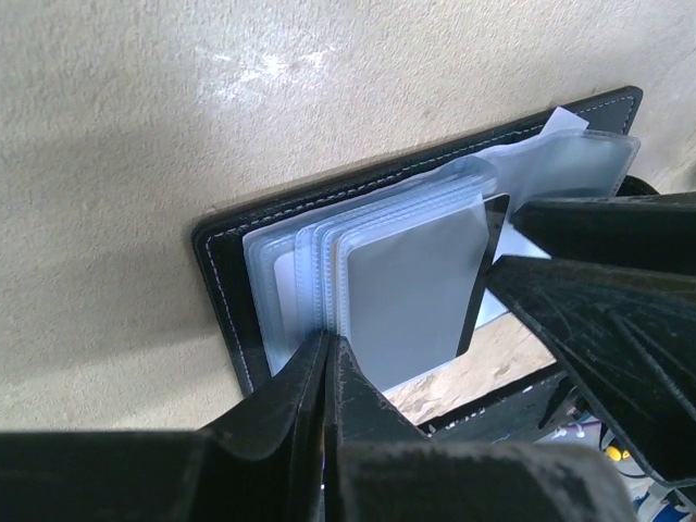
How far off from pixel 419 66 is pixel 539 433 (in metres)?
0.400

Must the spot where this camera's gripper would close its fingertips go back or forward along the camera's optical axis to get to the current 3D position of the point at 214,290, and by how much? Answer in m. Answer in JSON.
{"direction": "back", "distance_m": 0.023}

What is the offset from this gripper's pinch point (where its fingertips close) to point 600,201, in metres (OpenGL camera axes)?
(0.089, 0.045, -0.002)

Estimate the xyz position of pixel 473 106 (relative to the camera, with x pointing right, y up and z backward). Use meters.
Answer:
(0.036, 0.044, -0.132)

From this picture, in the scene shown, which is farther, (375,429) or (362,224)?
(362,224)

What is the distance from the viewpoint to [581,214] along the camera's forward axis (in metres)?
0.155

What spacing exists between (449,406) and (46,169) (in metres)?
0.256

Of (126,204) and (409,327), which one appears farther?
(409,327)

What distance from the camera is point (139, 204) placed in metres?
0.104

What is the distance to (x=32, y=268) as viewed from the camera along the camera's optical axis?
0.101 metres

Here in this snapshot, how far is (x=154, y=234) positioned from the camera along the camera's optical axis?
0.361ft

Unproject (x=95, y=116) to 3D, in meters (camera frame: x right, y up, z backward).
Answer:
(-0.048, 0.027, -0.088)

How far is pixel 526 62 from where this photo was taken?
131 millimetres

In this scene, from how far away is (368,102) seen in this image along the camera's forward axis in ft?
0.376

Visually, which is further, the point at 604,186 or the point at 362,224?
the point at 604,186

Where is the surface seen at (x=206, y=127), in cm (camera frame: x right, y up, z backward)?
(-3.0, 2.8, -9.9)

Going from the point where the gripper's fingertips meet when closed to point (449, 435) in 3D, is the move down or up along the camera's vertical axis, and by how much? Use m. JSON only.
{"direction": "down", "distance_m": 0.092}

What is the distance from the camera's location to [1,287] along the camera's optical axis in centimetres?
10.1

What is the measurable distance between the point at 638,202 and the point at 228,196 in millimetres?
125

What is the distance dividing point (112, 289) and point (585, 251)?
14.9 centimetres

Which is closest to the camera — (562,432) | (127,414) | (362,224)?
(362,224)

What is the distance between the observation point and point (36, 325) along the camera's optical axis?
11.1 cm

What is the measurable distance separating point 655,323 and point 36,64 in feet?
0.501

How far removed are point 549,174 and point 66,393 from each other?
16.5 cm

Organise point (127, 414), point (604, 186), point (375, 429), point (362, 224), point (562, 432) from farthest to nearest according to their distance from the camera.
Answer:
point (562, 432), point (604, 186), point (127, 414), point (362, 224), point (375, 429)

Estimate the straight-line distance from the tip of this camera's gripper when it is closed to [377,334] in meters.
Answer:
0.018

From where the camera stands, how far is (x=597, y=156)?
6.40 inches
